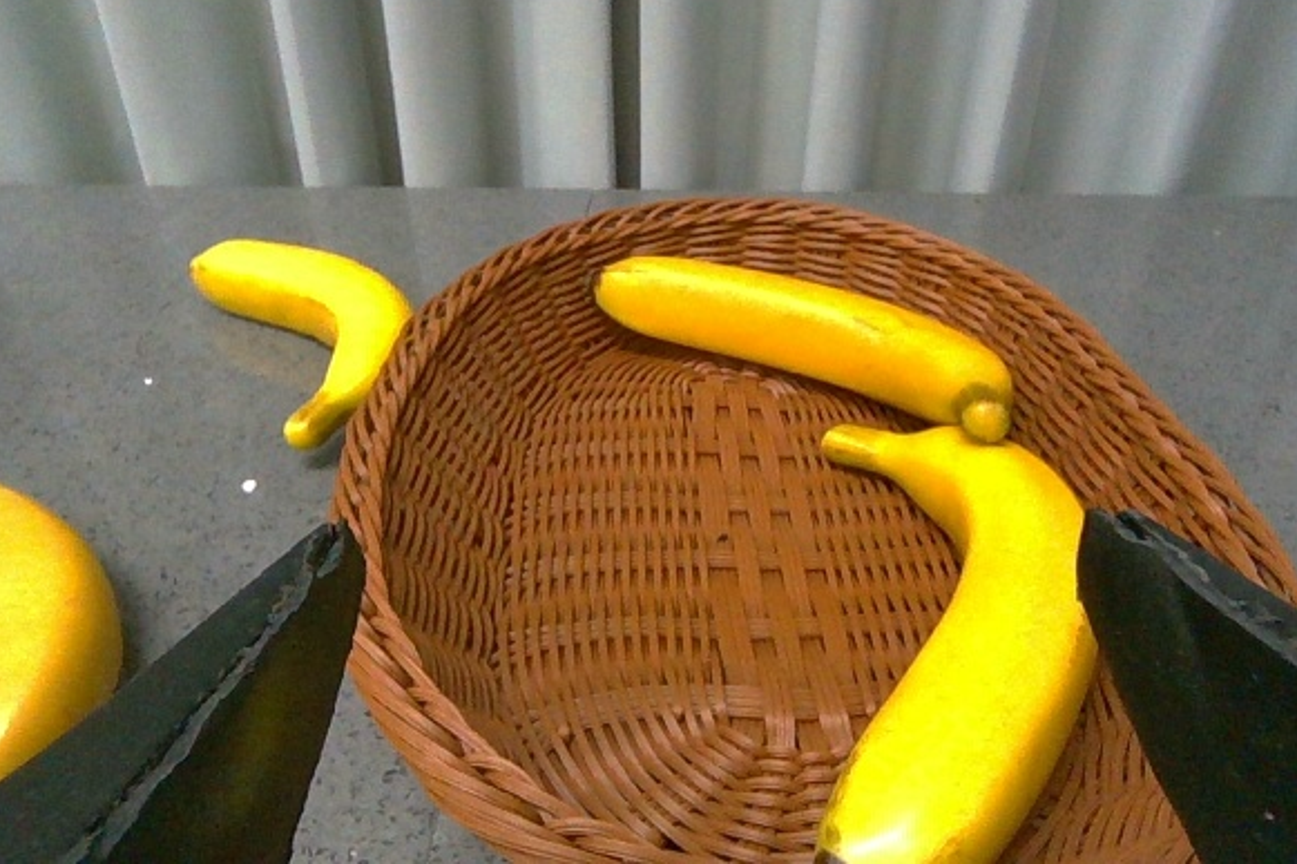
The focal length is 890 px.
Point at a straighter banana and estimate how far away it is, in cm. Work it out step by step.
Pixel: (798, 329)
Edge pixels: (608, 268), (1012, 397)
Span in the image = √((1012 - 608)² + (397 - 268)²) = 424 px
Real span ≈ 17.8 cm
Depth = focal length · real span / span in the image = 890 · 17.8 / 424 = 37.4 cm
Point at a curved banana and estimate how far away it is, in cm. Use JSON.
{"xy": [990, 641], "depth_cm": 22.8}
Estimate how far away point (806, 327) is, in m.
0.375
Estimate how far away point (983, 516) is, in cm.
27.6
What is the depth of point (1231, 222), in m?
0.594
